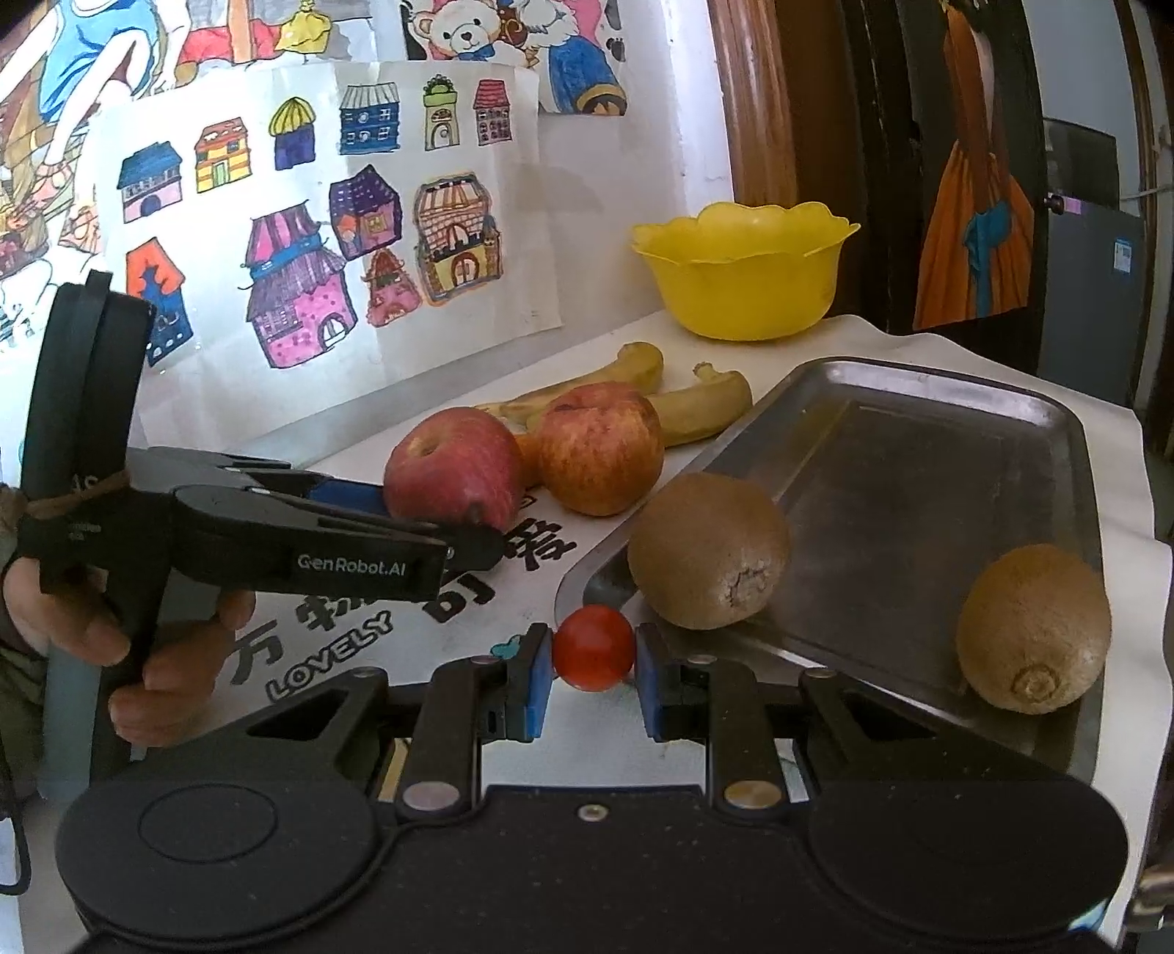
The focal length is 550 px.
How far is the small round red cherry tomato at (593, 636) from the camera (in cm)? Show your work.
Real size ~ 2.3 cm
Endpoints: (593, 604), (593, 692)
Size in pixels = 692 - 604 = 88 px
Depth = focal length * real size / size in pixels = 550 * 2.3 / 88 = 14.4 cm
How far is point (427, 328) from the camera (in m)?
0.402
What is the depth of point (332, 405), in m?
0.361
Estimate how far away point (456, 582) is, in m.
0.241
